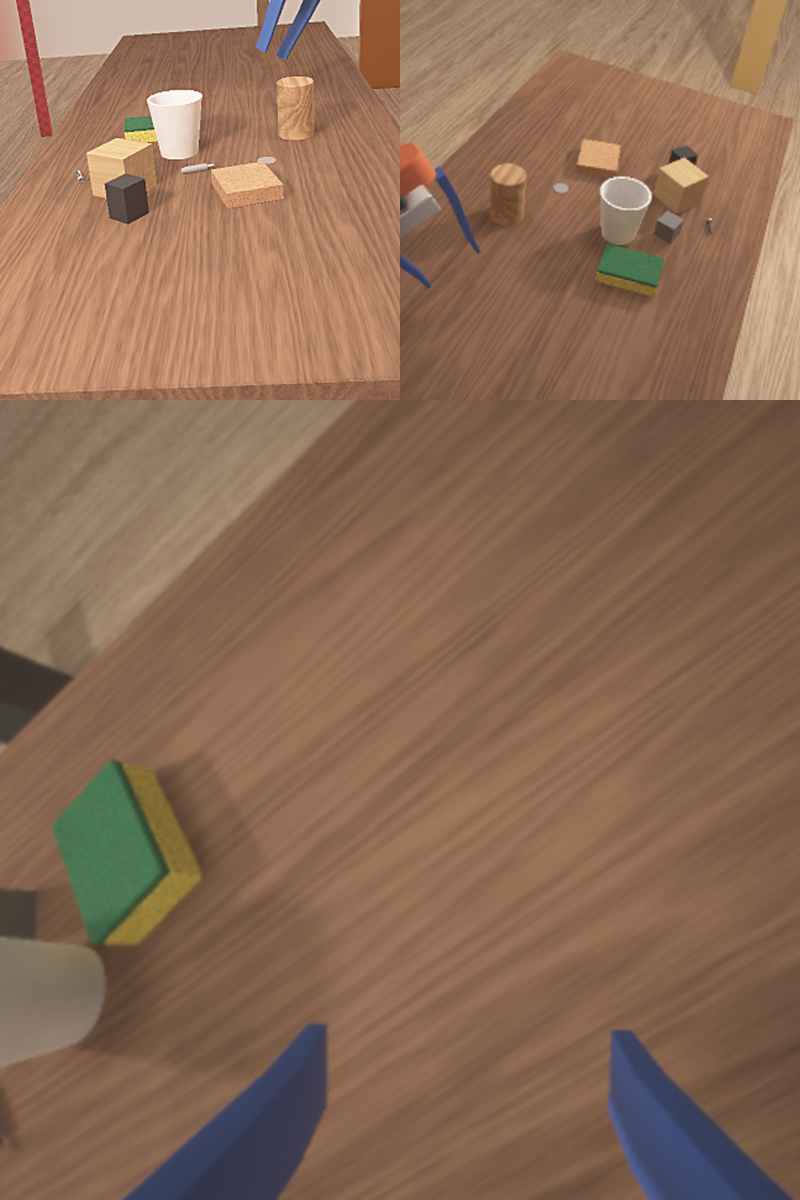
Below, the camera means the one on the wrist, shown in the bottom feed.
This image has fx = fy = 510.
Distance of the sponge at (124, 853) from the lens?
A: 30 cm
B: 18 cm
A
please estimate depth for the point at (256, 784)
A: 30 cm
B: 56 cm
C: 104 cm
A
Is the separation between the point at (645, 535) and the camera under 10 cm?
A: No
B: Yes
A
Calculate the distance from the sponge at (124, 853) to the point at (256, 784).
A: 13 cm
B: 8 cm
B
